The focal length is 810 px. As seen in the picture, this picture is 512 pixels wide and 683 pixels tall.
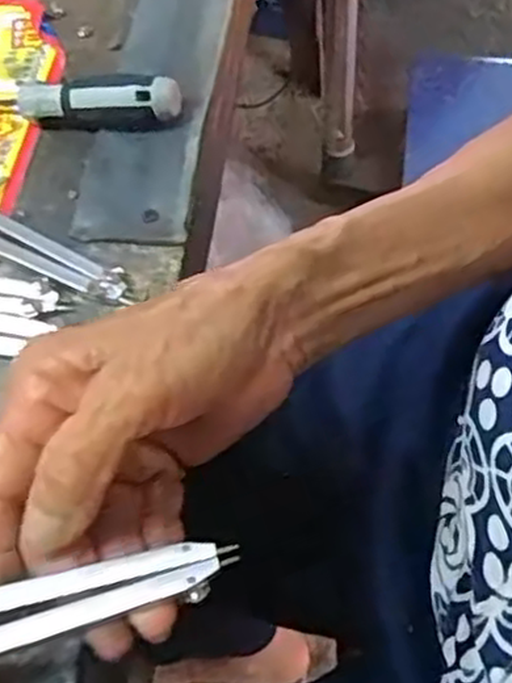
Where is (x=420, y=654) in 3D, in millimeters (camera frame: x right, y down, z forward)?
(83, 153, 416)

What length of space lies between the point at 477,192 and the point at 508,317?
5.5cm

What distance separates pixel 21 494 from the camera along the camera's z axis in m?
0.263

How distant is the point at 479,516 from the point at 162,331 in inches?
5.36

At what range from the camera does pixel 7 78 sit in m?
0.434

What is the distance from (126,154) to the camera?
15.34 inches

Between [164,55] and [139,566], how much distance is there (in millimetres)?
283

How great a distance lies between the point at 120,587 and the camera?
251 millimetres

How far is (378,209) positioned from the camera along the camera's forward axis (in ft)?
0.974

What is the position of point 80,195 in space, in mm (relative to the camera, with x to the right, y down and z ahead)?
(-81, -70, 385)

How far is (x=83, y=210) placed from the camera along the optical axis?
37.9cm

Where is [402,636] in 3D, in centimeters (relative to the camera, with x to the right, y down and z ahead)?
(7.5, 14.6, 42.3)

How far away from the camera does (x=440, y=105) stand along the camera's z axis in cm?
116.7

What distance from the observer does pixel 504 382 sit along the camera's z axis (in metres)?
0.276

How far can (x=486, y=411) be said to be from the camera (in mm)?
286
